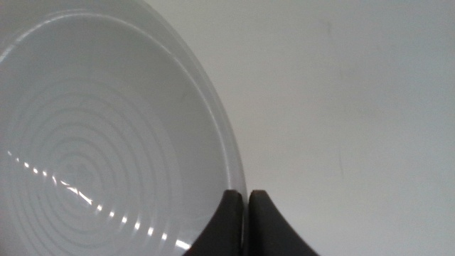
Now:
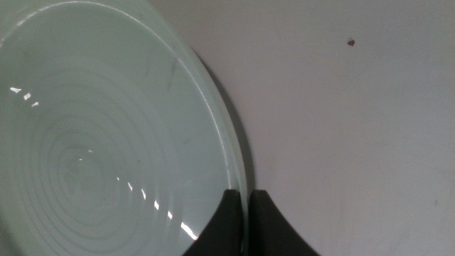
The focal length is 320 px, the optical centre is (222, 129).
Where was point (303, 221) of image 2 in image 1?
out of view
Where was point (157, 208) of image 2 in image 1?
out of view
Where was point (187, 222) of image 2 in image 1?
out of view
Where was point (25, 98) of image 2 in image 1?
out of view
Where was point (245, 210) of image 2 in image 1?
on the gripper
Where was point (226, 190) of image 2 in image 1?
on the gripper
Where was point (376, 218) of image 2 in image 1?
out of view
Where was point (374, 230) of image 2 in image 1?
out of view
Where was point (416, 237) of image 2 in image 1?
out of view
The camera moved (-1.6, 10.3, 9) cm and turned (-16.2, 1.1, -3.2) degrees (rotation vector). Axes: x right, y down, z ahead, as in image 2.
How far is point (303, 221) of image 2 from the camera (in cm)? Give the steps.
Match in image 1: out of view, so can't triangulate
Depth by eye ≈ 16.9 cm
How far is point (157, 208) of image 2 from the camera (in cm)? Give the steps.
Match in image 1: out of view, so can't triangulate
Depth by eye ≈ 16.4 cm
